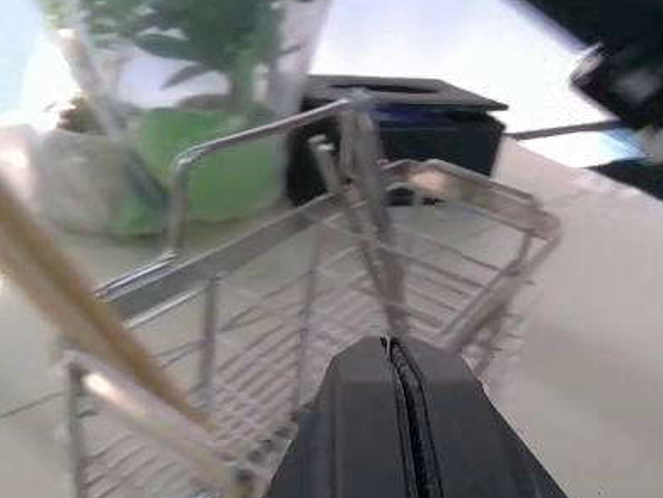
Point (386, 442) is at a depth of 3 in.
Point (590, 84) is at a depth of 11 in.
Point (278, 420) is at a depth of 12 in.
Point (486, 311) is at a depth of 9 in.
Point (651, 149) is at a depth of 11 in.
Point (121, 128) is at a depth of 17 in.
